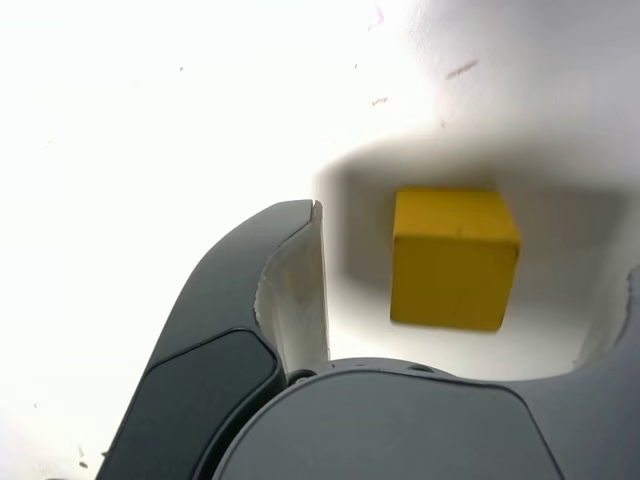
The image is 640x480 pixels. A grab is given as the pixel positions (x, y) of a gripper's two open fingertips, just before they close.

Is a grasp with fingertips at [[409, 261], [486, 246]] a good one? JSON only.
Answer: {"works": false, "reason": "too_narrow"}

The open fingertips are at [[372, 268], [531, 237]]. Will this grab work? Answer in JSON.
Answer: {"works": true}

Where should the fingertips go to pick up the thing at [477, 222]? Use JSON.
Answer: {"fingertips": [[367, 237], [527, 249]]}

